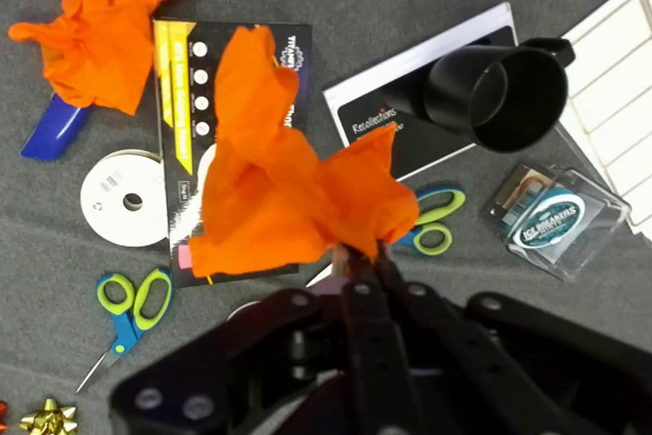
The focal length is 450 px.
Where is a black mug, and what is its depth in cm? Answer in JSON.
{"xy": [496, 87], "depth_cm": 42.5}
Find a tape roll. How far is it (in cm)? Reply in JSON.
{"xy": [123, 190], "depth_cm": 45.2}
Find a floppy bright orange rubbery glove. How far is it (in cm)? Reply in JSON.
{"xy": [292, 216], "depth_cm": 16.1}
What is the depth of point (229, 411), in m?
0.092
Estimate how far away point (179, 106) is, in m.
0.369
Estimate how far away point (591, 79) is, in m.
0.481
